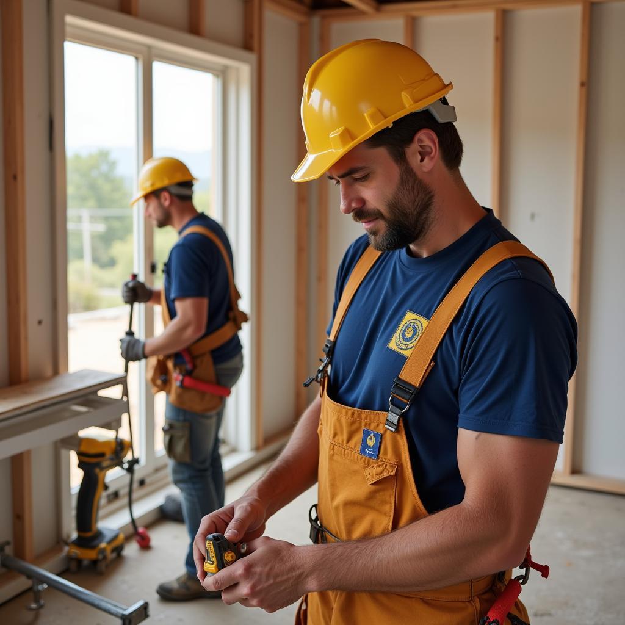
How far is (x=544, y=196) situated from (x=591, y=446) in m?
1.61

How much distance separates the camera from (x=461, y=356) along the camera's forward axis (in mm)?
1189

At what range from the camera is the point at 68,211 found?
350cm

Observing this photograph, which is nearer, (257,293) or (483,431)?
(483,431)

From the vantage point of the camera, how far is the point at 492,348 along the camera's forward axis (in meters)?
1.13

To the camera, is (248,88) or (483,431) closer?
(483,431)

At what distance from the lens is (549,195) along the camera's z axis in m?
4.48

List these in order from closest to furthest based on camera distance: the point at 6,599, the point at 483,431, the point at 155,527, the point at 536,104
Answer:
the point at 483,431, the point at 6,599, the point at 155,527, the point at 536,104

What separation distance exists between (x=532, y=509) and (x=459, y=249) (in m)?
0.47

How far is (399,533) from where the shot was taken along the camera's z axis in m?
1.19

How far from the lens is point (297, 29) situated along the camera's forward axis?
4996 millimetres

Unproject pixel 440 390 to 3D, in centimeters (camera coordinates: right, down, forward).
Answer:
(22, 13, 122)

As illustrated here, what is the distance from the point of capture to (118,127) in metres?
3.76

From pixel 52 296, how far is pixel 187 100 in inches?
65.4

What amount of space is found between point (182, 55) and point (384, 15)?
1479mm

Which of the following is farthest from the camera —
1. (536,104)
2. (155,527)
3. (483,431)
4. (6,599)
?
(536,104)

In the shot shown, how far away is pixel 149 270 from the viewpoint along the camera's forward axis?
3.96 metres

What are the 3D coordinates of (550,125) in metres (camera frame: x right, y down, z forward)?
(1.47, -1.16, 4.43)

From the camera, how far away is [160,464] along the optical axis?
419 cm

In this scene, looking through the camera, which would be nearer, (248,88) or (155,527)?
(155,527)

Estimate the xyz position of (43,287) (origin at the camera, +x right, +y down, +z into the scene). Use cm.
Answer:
(-117, -11, 312)

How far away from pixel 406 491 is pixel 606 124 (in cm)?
372

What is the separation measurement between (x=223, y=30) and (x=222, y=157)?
76 centimetres
